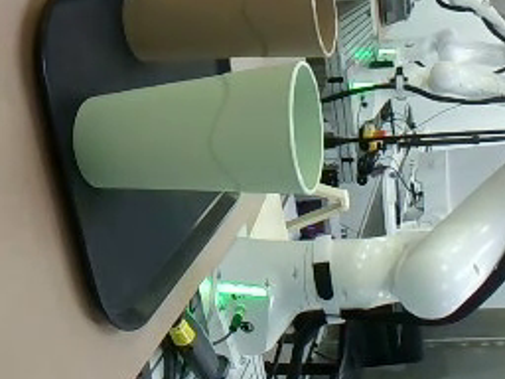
Keeping the mint cup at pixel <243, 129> where it is, which way must the black tray at pixel <139, 237> be moved to reach it, right or left?
Answer: right
Please say whether the mint cup is too wide for gripper fingers that open to 1.4 inches.
Answer: yes
